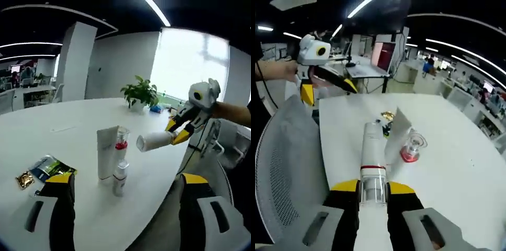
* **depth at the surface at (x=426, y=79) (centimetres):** 258
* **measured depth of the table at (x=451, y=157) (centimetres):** 41
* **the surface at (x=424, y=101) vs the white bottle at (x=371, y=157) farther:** surface at (x=424, y=101)
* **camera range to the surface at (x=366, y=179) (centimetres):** 10
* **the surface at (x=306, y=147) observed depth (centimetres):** 29
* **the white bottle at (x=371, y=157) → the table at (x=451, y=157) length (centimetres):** 45
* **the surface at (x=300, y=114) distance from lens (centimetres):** 30
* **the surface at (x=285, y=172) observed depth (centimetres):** 16
